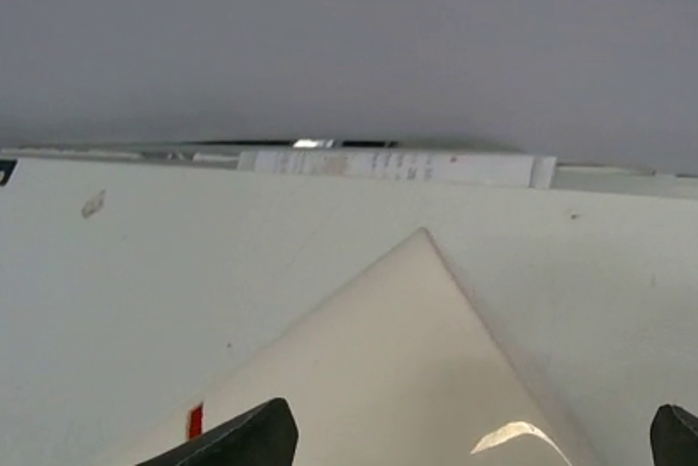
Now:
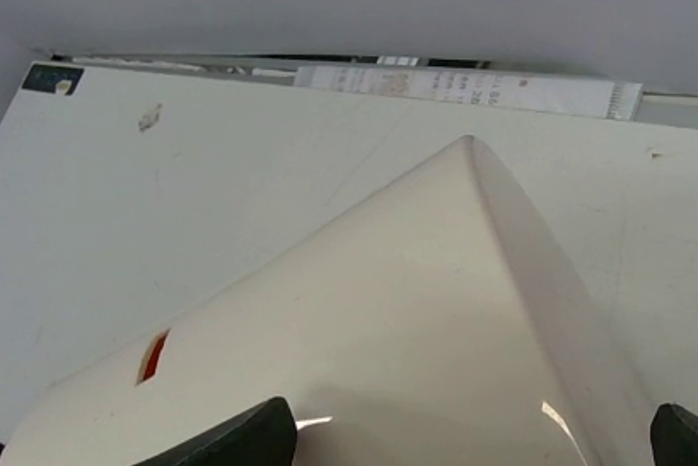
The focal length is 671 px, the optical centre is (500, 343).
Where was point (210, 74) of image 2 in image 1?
[149, 161]
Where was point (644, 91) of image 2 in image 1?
[558, 162]
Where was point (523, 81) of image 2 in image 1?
[452, 157]
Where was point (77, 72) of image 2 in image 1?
[9, 163]
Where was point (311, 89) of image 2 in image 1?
[255, 172]
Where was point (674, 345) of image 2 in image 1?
[606, 374]
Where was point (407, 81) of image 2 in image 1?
[346, 161]
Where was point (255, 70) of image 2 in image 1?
[196, 156]
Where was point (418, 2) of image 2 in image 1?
[357, 96]
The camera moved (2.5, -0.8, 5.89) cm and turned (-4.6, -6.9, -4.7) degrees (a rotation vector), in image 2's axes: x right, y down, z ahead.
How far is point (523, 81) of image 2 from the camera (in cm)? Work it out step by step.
Same point in image 1: (452, 157)
Lens distortion: small
Without the rotation = (452, 157) rotated by (4.6, 6.9, 4.7) degrees = (551, 97)
Shift in x = 551 − 523 = 28 px
Pixels from centre = 551 − 500 = 51 px
Depth = (focal length × move right − pixels from centre × move ahead) ÷ shift = (671 × 2.5 − 51 × 5.89) ÷ 28 = (1677.5 − 300.39) ÷ 28 = 1377.11 ÷ 28 = 49.2 cm
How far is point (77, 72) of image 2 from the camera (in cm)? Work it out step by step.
Same point in image 1: (9, 163)
Lens distortion: too large to triangulate
Depth ≈ 74.1 cm
